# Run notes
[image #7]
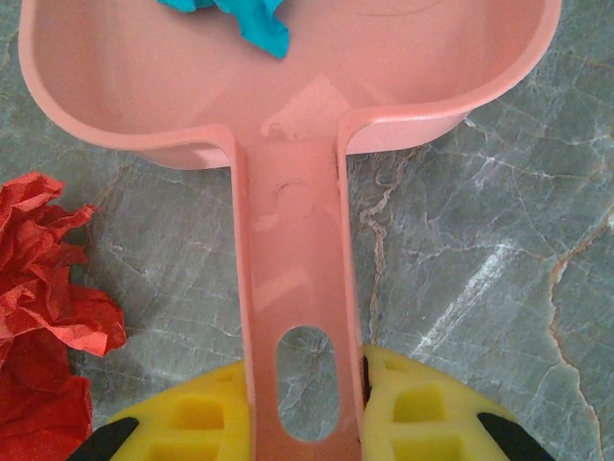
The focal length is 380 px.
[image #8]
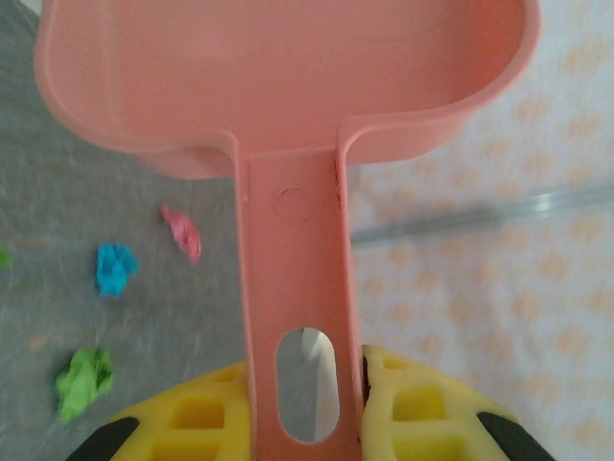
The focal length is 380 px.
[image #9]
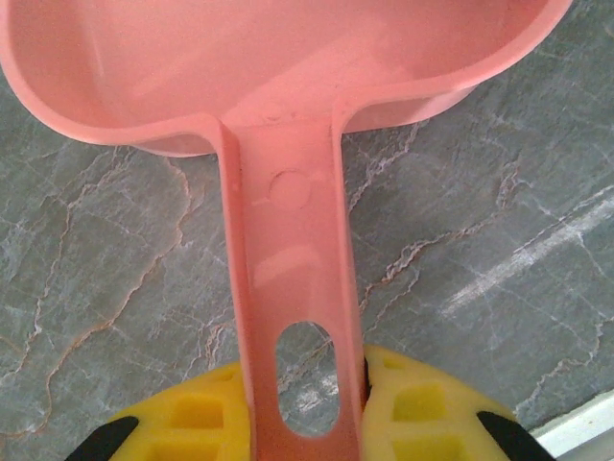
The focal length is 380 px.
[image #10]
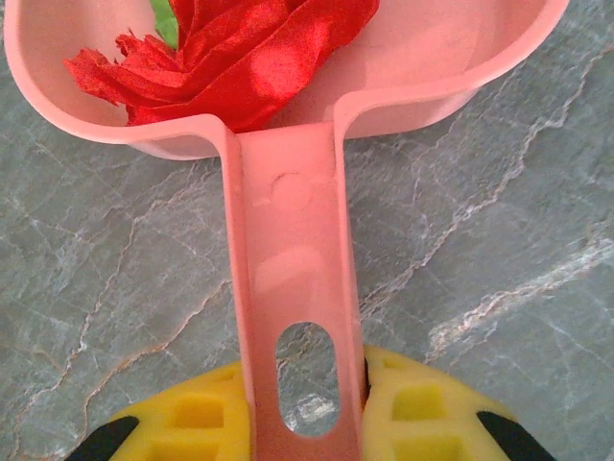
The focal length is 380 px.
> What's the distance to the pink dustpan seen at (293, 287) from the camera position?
0.083 meters
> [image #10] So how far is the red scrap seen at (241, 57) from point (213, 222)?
0.054 meters
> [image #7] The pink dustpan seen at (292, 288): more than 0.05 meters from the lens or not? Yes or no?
yes
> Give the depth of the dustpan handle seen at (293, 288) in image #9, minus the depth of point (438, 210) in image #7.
-0.046 meters
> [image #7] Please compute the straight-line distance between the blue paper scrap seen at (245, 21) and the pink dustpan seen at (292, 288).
0.083 meters
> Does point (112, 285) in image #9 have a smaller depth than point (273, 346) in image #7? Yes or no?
no
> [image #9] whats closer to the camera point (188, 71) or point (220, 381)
point (220, 381)
